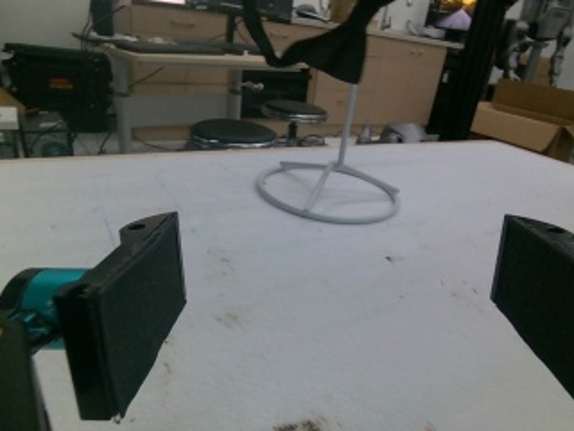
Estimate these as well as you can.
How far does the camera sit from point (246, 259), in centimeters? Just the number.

25.4

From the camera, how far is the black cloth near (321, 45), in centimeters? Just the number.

31.7

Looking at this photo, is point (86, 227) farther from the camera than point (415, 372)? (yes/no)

Yes.

